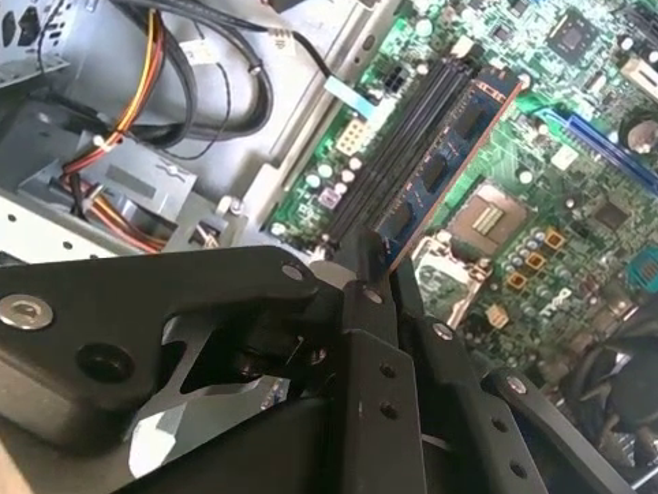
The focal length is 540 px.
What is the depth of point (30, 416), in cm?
6.4
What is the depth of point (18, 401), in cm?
6.4
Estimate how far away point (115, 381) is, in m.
0.07
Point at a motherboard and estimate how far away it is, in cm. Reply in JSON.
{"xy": [546, 139], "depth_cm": 32.7}
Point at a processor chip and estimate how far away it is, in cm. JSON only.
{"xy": [574, 34], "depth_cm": 29.7}
